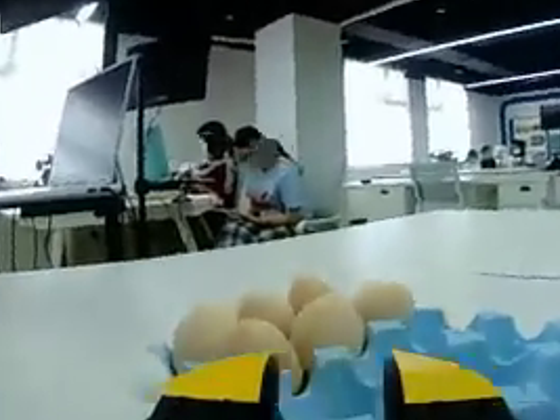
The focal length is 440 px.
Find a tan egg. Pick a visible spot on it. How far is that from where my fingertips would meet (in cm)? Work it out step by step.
Where the fingertips would meet: at (368, 331), depth ≈ 12.8 cm
Tan egg: at (382, 301), depth ≈ 25.1 cm
Forward = object depth − fingertip depth = 25.1 − 12.8 = 12.3 cm
Right of the fingertips ≈ 1.9 cm
Down from the fingertips ≈ 3.4 cm
Distance = √(forward² + right² + down²) = √(12.3² + 1.9² + 3.4²) = 12.9 cm
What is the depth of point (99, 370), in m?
0.251
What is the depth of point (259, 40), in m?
4.981
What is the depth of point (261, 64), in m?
4.952
